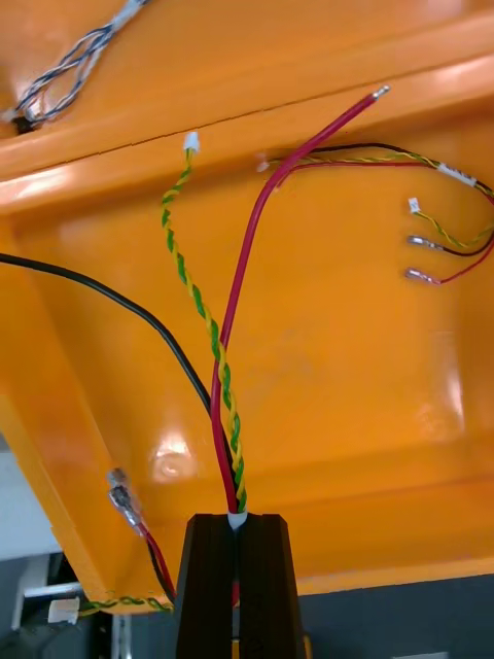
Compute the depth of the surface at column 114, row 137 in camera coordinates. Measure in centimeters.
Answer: 18.1 centimeters.
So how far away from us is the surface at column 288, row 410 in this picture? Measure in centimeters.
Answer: 30.5 centimeters.
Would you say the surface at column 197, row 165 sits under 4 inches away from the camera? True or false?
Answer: False.
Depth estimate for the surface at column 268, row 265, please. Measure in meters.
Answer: 0.265 meters.
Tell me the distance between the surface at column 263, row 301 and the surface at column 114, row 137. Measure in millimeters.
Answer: 136 millimeters.
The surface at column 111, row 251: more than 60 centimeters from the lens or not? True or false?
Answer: False.
